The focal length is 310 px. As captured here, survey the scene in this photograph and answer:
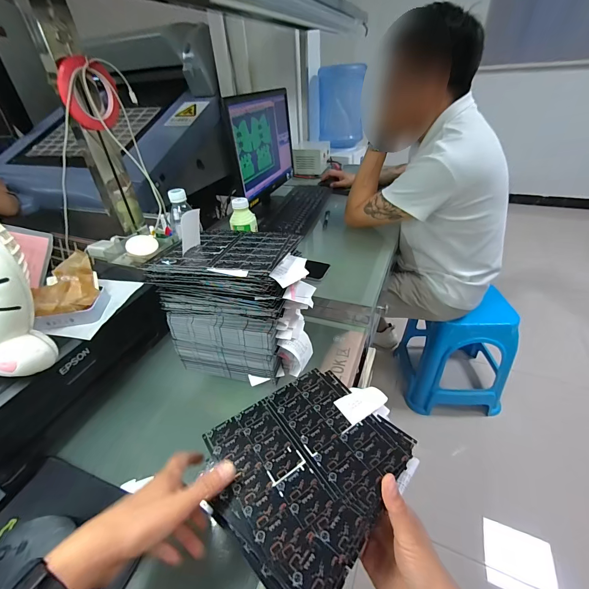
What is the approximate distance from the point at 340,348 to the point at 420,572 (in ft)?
1.045

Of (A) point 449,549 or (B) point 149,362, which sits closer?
(B) point 149,362

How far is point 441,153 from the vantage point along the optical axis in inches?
28.33

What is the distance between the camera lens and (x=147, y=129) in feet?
4.577

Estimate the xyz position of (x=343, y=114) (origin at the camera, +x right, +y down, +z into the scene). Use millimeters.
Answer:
(261, -963, 1637)

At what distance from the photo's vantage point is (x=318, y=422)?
0.360 meters

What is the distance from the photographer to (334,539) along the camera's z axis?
0.270 meters

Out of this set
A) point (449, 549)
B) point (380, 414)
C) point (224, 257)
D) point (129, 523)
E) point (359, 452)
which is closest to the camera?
point (129, 523)

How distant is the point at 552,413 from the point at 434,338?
0.834m

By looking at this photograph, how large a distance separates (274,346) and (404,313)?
703 mm

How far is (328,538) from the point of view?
0.271m

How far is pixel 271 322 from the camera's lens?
436 millimetres

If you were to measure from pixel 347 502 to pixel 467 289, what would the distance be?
32.35 inches

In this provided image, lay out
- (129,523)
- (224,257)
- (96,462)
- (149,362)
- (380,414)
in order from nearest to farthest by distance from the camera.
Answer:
(129,523)
(380,414)
(224,257)
(96,462)
(149,362)

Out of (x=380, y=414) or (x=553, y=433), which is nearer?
(x=380, y=414)

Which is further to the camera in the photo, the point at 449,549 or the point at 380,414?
the point at 449,549

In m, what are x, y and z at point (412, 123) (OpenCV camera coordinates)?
(0.331, -0.481, 0.862)

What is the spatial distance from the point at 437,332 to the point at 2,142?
2283 millimetres

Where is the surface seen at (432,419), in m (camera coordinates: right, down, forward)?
(0.697, 0.634, 1.551)

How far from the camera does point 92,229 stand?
3.925 feet

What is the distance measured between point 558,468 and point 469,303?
104.3 centimetres

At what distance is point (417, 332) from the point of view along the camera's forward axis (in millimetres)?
1414

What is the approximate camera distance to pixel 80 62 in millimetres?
538
